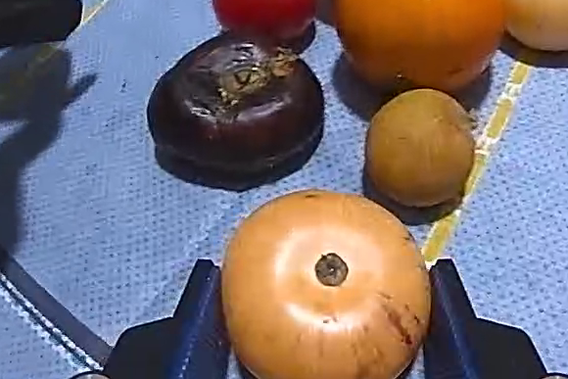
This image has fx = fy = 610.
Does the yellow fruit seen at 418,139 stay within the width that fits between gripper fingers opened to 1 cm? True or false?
False.
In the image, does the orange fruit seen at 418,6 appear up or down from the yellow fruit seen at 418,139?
Up.
